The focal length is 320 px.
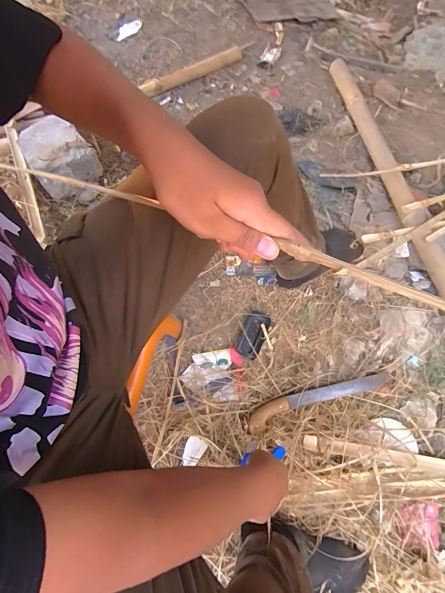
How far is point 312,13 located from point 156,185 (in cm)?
129.6

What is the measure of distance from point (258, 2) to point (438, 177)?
0.847 m

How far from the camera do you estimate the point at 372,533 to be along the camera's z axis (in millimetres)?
618

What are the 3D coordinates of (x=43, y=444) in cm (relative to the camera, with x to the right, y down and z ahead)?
(-17.2, 14.2, 30.9)

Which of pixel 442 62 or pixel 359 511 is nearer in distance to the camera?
pixel 359 511

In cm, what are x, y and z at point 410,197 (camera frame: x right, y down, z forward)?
(49.9, -26.3, 85.6)

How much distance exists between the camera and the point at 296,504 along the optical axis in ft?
2.056

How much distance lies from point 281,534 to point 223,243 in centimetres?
53.7

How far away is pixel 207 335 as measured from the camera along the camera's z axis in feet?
2.472

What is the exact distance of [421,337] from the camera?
757 millimetres

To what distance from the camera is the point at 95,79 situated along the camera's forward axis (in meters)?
0.291

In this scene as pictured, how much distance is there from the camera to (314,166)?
89.7cm

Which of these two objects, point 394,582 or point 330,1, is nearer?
point 394,582

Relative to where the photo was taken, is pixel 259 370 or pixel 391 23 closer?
pixel 259 370

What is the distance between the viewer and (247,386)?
2.319 ft

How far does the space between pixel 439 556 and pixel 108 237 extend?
82.2cm

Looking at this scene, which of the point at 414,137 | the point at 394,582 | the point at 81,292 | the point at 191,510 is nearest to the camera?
the point at 191,510

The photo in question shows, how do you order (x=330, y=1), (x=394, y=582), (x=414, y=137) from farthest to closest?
(x=330, y=1) > (x=414, y=137) > (x=394, y=582)

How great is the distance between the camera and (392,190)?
0.880 metres

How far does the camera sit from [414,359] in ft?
2.406

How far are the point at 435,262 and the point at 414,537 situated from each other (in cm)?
60.9

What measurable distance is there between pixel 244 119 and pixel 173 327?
436 millimetres

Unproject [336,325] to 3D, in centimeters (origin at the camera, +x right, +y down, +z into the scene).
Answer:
(27.3, 7.0, 77.2)
